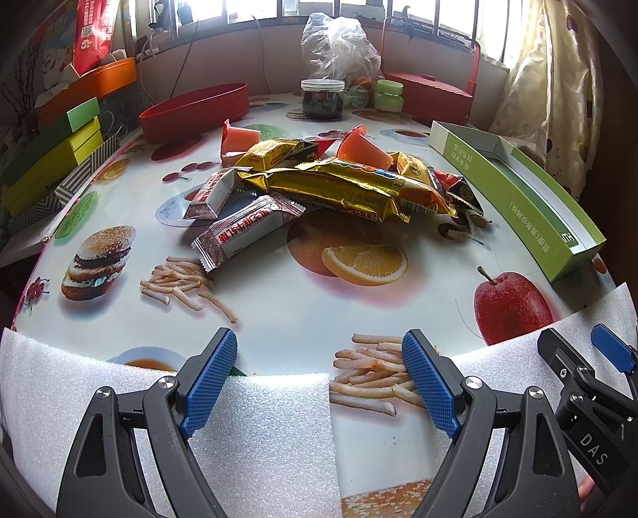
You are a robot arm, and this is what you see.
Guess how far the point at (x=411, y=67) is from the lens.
The range from the camera to the point at (x=411, y=67) is 45.1 cm.

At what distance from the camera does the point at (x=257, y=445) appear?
The point at (x=257, y=445) is at a depth of 8.3 cm.

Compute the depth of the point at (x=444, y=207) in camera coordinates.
The point at (x=444, y=207) is at a depth of 16.1 cm.

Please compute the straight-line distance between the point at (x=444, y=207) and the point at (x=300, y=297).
The Euclidean distance from the point at (x=444, y=207) to the point at (x=300, y=297) measures 12.3 cm.

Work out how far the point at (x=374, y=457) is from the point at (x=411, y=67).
The distance of the point at (x=374, y=457) from the point at (x=411, y=67) is about 75.0 cm.

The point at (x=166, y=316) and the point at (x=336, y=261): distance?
A straight line from the point at (x=166, y=316) to the point at (x=336, y=261) would be 11.2 cm long.

